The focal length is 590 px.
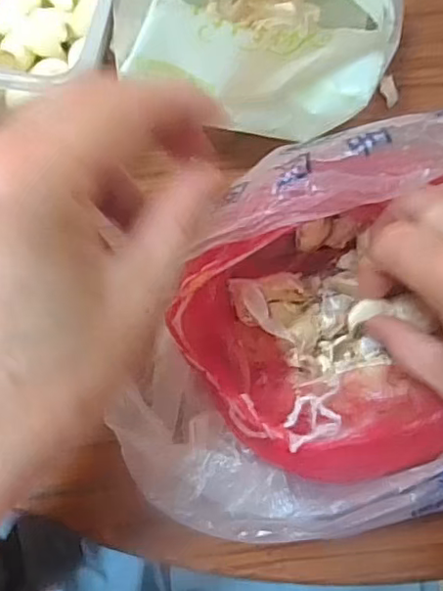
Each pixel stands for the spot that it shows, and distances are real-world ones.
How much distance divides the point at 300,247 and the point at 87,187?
18.1cm

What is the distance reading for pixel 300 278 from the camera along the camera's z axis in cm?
33.7

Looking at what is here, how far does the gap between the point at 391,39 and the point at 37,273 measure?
0.24 meters

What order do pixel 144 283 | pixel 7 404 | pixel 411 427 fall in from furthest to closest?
1. pixel 411 427
2. pixel 144 283
3. pixel 7 404

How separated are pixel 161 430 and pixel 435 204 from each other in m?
0.16

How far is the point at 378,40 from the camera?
31.8 cm

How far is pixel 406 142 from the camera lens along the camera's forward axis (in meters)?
0.25

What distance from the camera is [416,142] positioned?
0.824ft

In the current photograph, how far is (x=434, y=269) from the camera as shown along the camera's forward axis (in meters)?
0.25

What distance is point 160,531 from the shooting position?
298 mm

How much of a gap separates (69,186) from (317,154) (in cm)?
12.6

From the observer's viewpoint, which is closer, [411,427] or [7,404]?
[7,404]

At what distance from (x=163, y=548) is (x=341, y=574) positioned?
0.10 m

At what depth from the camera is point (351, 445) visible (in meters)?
0.27

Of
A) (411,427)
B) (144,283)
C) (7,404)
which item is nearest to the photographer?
(7,404)

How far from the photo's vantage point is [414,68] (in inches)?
15.31

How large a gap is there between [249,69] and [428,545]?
0.855ft

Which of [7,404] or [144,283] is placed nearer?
[7,404]

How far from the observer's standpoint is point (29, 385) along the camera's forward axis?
0.539 ft

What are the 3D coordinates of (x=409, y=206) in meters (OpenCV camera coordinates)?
(0.085, -0.038, 0.282)

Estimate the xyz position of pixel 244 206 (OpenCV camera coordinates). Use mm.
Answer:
(9, -36, 258)

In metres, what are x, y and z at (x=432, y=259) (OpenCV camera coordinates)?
(0.086, -0.013, 0.251)
